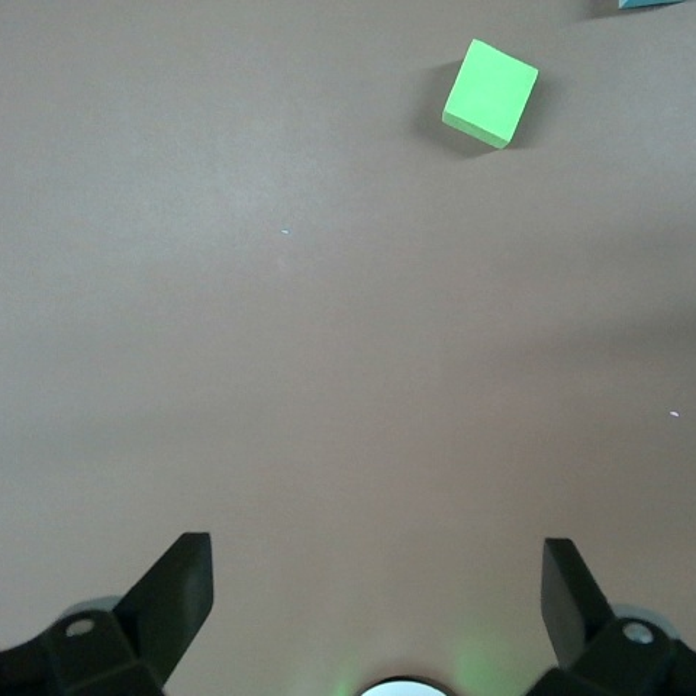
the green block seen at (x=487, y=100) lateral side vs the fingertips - right
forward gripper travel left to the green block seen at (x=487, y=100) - 315mm
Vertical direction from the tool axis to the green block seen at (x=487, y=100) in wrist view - up
